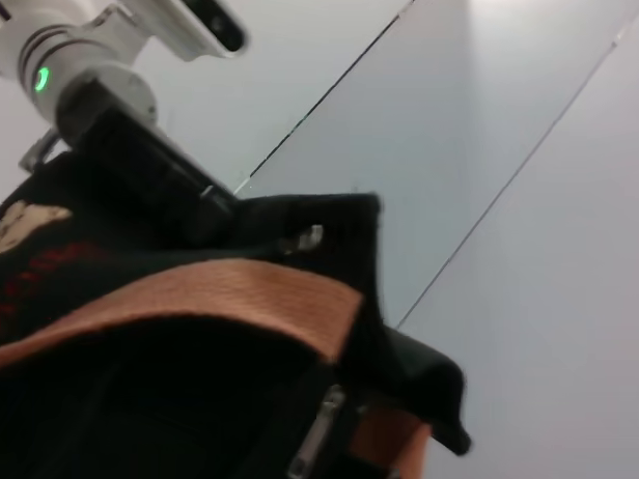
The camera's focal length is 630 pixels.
Relative to the camera, the surface at (x=567, y=152) sits at a depth of 74.6 cm.
The scene depth at the surface at (x=519, y=240) is 69.6 cm.
Measured in 3D, the distance from the surface at (x=567, y=152) to the surface at (x=382, y=108) is 30.5 cm.
From the viewpoint of this photo, the surface at (x=602, y=247) is 64.6 cm away.
